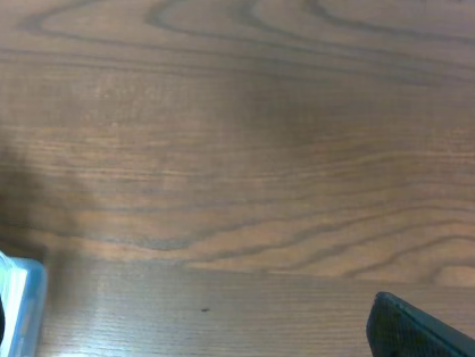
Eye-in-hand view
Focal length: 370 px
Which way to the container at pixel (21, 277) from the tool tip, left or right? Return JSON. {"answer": "left"}
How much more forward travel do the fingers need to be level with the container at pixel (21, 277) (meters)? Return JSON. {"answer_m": 0.177}
